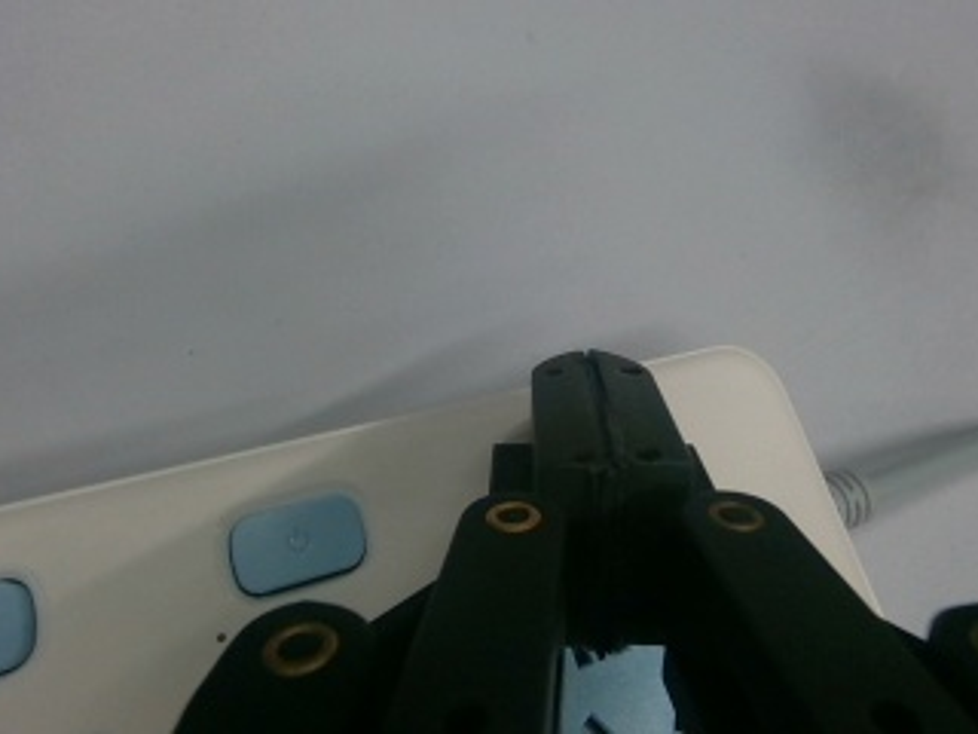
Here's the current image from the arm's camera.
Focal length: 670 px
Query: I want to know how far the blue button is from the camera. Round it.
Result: Depth: 4 inches.
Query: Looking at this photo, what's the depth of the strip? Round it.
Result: It's roughly 4 inches from the lens.
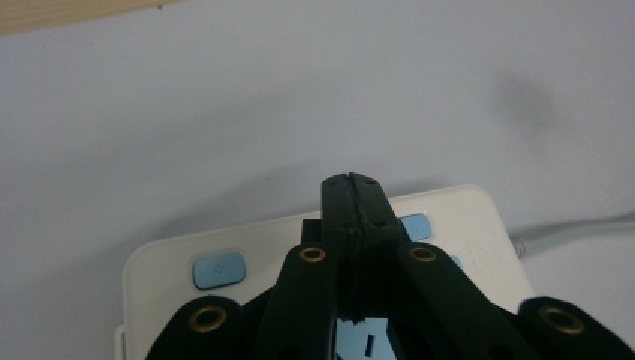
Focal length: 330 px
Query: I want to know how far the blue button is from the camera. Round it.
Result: Depth: 5 inches.
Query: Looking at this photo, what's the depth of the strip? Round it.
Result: It's roughly 6 inches from the lens.
